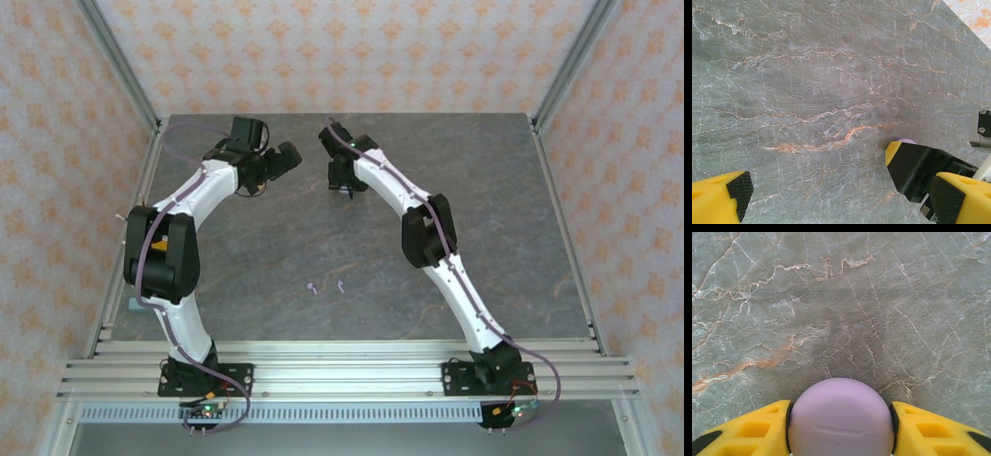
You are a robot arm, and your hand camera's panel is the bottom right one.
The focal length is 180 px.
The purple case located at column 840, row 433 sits 0.6 inches from the gripper's fingertips.
